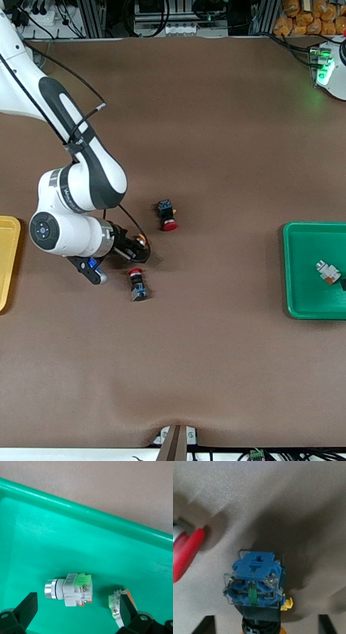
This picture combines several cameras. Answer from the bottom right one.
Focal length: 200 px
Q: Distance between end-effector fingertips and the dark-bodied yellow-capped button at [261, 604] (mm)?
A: 46
